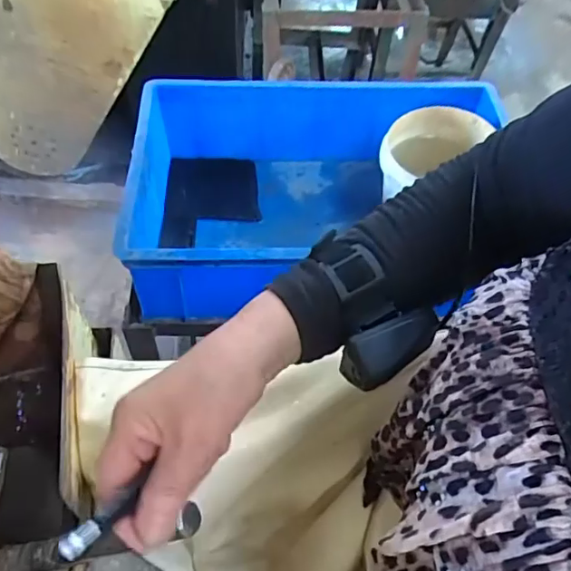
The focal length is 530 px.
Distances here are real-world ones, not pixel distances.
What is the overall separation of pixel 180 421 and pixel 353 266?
0.461ft

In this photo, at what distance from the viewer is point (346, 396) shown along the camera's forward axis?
0.40 m

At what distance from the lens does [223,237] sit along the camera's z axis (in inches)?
31.14

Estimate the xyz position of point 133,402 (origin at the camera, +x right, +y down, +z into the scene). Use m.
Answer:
(-0.084, 0.065, 0.294)

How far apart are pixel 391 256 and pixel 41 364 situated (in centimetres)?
40.4

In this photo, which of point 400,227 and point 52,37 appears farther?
point 52,37

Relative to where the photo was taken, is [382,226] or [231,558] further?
[231,558]

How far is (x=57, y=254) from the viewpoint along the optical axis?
1.51 metres

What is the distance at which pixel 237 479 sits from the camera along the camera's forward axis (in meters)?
0.39

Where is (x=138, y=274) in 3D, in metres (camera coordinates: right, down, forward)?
(-0.167, -0.013, 0.607)

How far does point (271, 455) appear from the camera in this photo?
0.39 meters

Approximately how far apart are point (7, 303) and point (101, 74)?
907mm

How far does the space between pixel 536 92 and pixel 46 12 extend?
2131 millimetres

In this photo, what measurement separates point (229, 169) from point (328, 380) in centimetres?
57.6

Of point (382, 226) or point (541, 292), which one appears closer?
point (541, 292)

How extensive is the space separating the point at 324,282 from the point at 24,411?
0.43 metres

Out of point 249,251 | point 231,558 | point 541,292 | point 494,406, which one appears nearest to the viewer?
point 494,406

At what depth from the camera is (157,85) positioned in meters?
0.76

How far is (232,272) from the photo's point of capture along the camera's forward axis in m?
0.61

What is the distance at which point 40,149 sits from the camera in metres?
1.38

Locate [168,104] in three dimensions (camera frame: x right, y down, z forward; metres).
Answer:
(-0.170, -0.263, 0.776)

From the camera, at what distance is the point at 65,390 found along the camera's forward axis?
1.349 feet

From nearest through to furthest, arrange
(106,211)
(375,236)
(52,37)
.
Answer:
(375,236), (52,37), (106,211)
